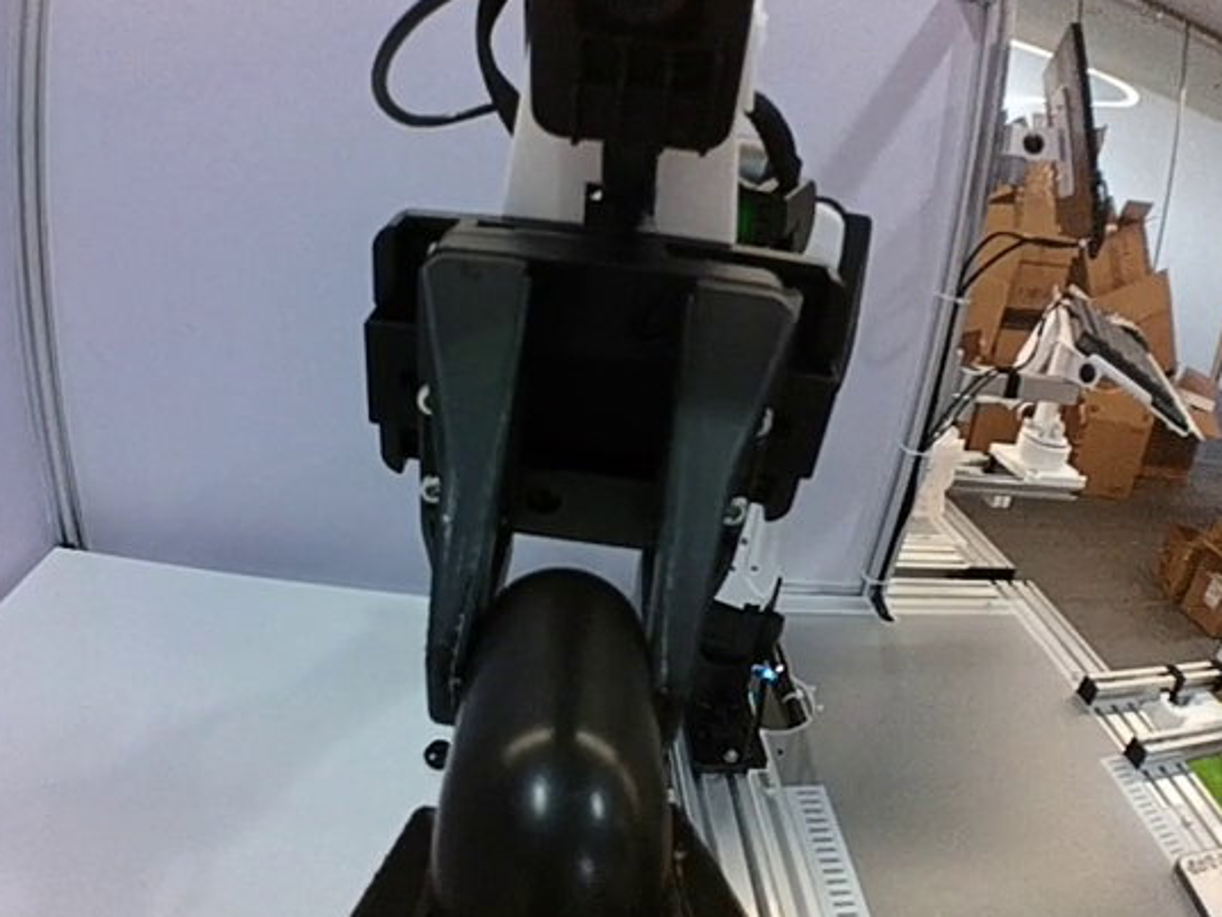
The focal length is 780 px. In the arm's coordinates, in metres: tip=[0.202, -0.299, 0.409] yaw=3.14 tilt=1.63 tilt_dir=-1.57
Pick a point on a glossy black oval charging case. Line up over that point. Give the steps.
Glossy black oval charging case: pixel (551, 747)
Going straight down, the gripper lands at: (547, 840)
Offset right in the image: about -0.002 m
Offset up in the image: about -0.010 m, after correcting for the viewing angle (in raw pixels, the point is above the landing spot)
Image right, in the arm's axes = (cos(yaw), sin(yaw)) = (cos(3.14), sin(3.14)) = (-1.000, 0.002)
Image up, in the arm's axes = (-sin(yaw), cos(yaw)) = (-0.002, -1.000)
Move = offset right * image right + offset up * image up = -0.002 * (-1.000, 0.002) + (-0.010) * (-0.002, -1.000) = (0.002, 0.010) m
Target = tip + move = (0.202, -0.299) + (0.002, 0.010) = (0.204, -0.289) m
Distance to move = sqrt(0.002^2 + 0.010^2) = 0.010 m
Lined up before moving (within 0.02 m)? 0.010 < 0.02, so yes
